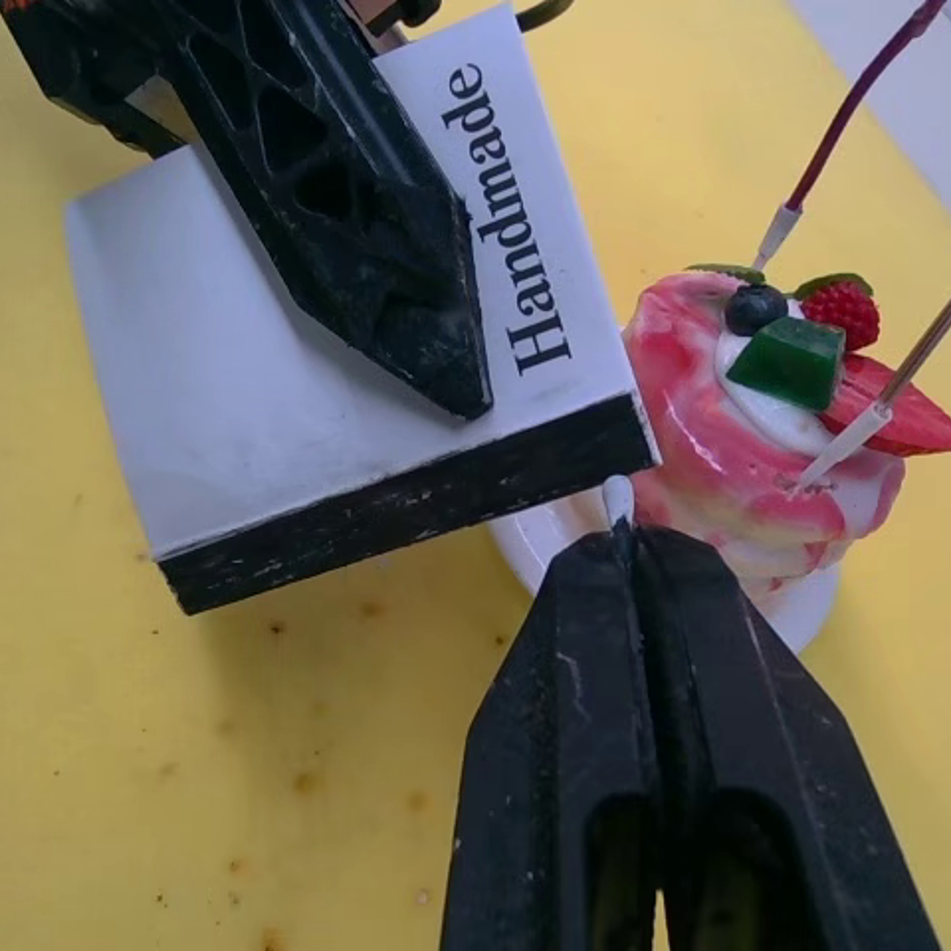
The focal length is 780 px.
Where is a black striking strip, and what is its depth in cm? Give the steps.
Pixel: (506, 476)
Opposite edges: (175, 590), (641, 429)
Size in pixels = √((641 - 175)² + (590 - 429)²) = 493 px
Real size ≈ 8.0 cm
Distance = focal length × real size / size in pixels = 780 × 8.0 / 493 = 12.7 cm
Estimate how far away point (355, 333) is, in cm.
11.2
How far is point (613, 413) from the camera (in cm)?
11.2
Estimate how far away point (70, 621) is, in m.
0.17
